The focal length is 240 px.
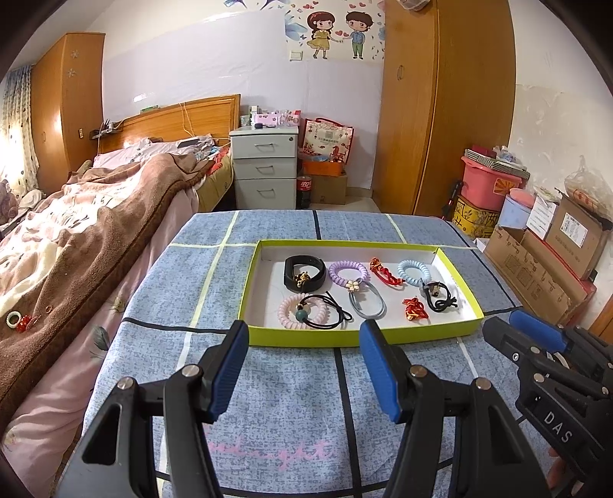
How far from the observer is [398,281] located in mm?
294

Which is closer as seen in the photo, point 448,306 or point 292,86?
point 448,306

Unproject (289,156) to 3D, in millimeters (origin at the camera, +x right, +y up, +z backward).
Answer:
(-76, 610, -1244)

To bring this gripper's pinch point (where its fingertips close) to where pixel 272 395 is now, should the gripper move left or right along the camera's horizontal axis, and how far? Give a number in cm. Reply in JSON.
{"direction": "left", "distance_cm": 2.6}

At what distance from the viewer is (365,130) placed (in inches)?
60.69

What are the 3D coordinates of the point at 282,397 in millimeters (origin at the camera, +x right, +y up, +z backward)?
(-18, -116, -181)

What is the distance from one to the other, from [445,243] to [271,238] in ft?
1.065

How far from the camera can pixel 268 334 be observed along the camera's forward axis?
0.208 metres

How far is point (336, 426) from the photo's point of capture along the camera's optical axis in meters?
0.159

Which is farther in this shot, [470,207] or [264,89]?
[264,89]

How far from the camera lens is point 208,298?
0.269 meters

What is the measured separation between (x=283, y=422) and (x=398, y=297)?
20.0 cm

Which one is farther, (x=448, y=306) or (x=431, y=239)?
(x=431, y=239)

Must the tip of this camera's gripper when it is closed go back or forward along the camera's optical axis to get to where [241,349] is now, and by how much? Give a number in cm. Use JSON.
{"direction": "back", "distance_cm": 3.6}

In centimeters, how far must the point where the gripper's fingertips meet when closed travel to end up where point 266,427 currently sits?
10.8

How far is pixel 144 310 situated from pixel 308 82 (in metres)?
1.757

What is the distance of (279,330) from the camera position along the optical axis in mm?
203

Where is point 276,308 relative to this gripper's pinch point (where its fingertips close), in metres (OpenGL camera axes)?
(-0.030, -0.017, -0.132)

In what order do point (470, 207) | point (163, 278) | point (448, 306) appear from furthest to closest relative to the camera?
point (470, 207), point (163, 278), point (448, 306)

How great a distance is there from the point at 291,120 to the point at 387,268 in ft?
4.723

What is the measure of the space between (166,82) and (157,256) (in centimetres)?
171.9

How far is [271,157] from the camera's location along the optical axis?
124.6 cm

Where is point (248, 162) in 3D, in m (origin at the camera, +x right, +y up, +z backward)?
(-0.320, 0.589, -1.254)

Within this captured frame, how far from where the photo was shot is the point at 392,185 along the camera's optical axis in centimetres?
133.9

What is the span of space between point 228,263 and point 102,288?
34.8 centimetres

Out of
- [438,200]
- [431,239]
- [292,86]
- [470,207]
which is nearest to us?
[431,239]

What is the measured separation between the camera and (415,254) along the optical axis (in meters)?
0.331
